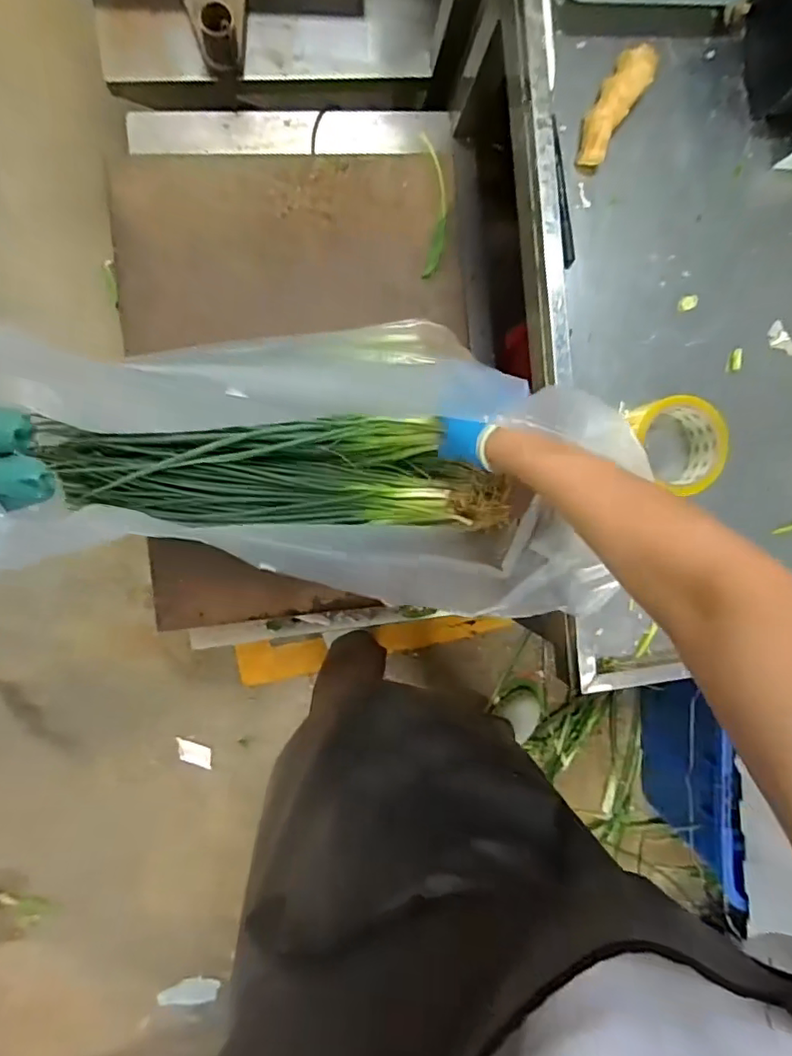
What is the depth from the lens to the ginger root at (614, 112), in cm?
54.7
